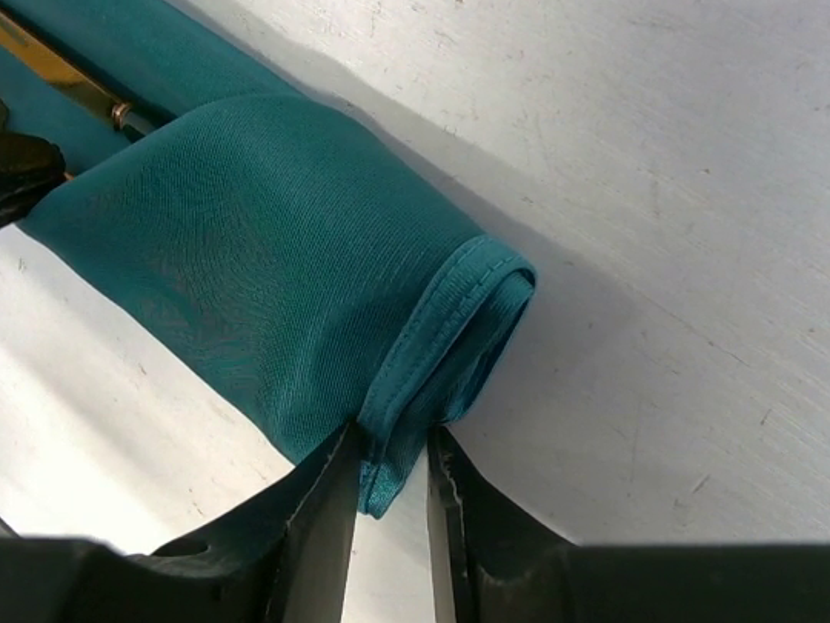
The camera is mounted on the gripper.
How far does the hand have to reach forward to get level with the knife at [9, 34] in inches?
3.2
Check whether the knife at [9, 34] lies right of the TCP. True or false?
False.
